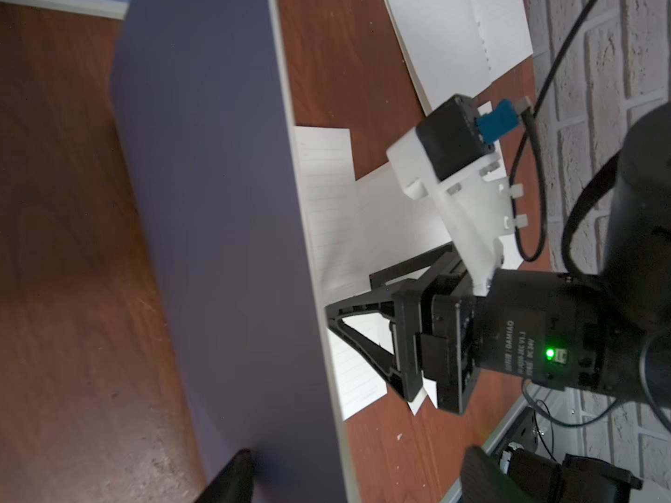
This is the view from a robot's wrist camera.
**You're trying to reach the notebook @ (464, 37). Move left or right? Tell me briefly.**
To line up with the notebook @ (464, 37), the gripper must shift right.

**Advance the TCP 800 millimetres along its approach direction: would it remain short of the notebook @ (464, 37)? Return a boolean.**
False

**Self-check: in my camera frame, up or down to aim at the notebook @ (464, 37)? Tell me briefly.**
Going by the hand-eye camera, the hand must shift toward the notebook @ (464, 37) up.

